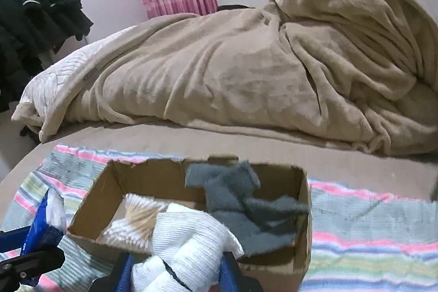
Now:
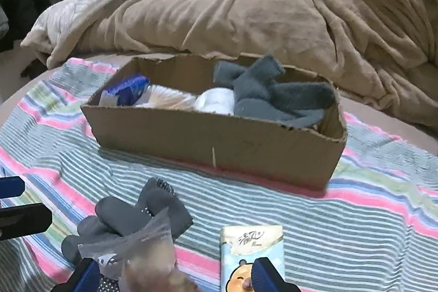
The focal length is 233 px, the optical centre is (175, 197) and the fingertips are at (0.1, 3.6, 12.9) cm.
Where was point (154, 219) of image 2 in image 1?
out of view
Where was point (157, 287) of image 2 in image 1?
out of view
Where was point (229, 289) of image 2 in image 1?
out of view
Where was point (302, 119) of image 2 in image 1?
[274, 238]
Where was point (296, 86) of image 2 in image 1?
[269, 206]
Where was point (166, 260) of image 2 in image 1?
out of view
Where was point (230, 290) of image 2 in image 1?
out of view
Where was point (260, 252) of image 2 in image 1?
out of view
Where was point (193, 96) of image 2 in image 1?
[166, 203]
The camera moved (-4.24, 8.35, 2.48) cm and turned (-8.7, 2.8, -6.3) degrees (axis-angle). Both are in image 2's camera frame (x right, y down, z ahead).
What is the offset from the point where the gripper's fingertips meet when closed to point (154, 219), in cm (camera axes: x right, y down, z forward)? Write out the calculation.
In image 1: out of view, so can't triangulate
Depth ≈ 17.5 cm
Right of the camera = (x - centre x) × depth / focal length = (154 - 175) × 17.5 / 233 = -1.6 cm
Down from the camera = (y - centre y) × depth / focal length = (219 - 197) × 17.5 / 233 = 1.7 cm
From the fingertips = (right, down, depth) - fingertips = (-1.6, 1.7, 17.5) - (0.1, 3.6, 12.9) = (-1.7, -1.9, 4.6) cm
If I closed now, would that point be between the fingertips? no
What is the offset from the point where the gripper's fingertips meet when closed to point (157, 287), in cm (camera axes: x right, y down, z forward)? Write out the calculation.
In image 1: out of view, so can't triangulate
Depth ≈ 15.1 cm
Right of the camera ≈ -1.3 cm
Down from the camera ≈ 6.2 cm
From the fingertips = (right, down, depth) - fingertips = (-1.3, 6.2, 15.1) - (0.1, 3.6, 12.9) = (-1.4, 2.6, 2.2) cm
If I closed now, would that point be between the fingertips? no
